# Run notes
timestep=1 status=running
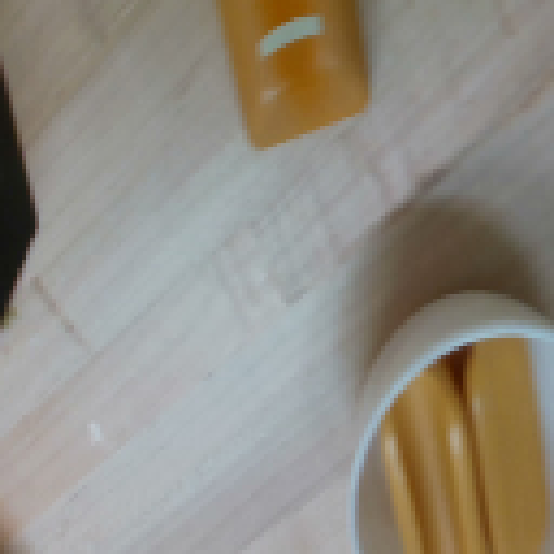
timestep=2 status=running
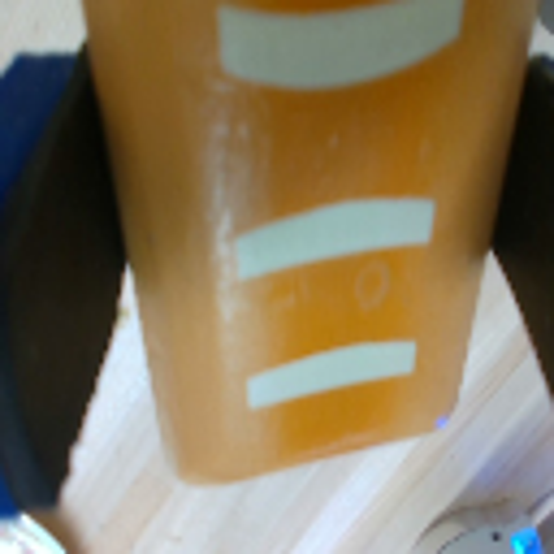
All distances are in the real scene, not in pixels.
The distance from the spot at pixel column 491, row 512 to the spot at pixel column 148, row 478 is 333 mm.
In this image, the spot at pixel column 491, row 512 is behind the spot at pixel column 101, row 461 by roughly 109 mm.
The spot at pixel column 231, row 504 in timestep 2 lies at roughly 465 mm from the camera.
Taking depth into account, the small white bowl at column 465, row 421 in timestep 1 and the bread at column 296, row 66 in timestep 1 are 119 mm apart.
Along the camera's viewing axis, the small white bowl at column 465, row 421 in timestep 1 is 208 mm out.
